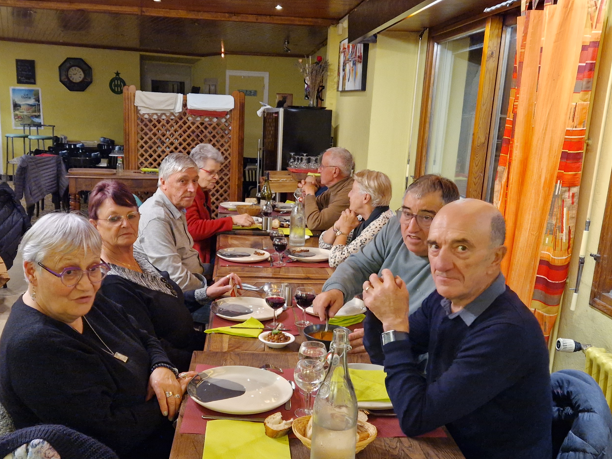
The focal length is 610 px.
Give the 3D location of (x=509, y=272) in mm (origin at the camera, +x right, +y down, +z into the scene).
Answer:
(894, 191, 2733)

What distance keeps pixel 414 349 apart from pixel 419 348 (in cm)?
2

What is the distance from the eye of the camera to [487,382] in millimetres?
1376

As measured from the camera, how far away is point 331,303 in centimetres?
223

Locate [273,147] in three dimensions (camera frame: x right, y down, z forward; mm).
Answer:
(-377, -909, 6968)

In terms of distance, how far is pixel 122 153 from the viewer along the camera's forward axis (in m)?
10.3

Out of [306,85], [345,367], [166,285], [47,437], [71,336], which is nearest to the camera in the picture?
[47,437]

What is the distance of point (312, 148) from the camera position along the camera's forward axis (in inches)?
267

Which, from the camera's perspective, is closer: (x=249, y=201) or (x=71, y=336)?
(x=71, y=336)

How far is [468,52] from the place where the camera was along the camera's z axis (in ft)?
14.9

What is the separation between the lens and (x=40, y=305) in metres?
1.50

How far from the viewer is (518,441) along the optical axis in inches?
56.3

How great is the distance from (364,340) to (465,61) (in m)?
3.17

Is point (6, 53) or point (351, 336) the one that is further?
point (6, 53)

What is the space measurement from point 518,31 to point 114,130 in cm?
1053

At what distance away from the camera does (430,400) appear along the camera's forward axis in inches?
54.8

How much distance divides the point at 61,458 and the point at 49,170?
7.19 meters

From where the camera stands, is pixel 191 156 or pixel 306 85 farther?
pixel 306 85

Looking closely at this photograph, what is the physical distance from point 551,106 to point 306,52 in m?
8.93

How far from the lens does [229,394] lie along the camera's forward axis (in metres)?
1.57

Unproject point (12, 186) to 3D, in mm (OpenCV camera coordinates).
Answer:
(-5262, -765, 10838)

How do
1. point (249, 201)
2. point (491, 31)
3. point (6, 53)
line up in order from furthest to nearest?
point (6, 53) > point (249, 201) > point (491, 31)

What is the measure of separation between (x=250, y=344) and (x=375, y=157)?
11.8 feet
